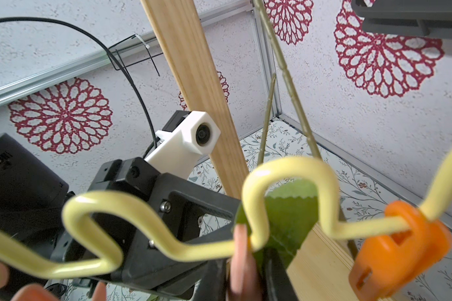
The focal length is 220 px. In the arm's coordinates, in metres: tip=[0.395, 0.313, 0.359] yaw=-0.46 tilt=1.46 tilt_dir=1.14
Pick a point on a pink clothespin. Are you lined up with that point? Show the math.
Pink clothespin: at (244, 271)
Spot straight below the gripper: (245, 262)
Error right in the picture ≈ 0.002 m
Error up in the picture ≈ -0.010 m
Picture right, in the arm's axes = (cos(yaw), sin(yaw)) = (cos(-0.46), sin(-0.46)) = (0.896, -0.444)
Picture up, in the arm's axes = (-sin(yaw), cos(yaw)) = (0.444, 0.896)
Move = error right × picture right + error up × picture up = 0.002 × (0.896, -0.444) + (-0.010) × (0.444, 0.896) = (-0.003, -0.010) m
Goal = tip + move = (0.395, 0.313) + (-0.003, -0.010) = (0.392, 0.303) m
Length of the move = √((-0.003)² + (-0.010)²) = 0.010 m
Lined up (within 0.02 m)? 0.010 < 0.02, so yes
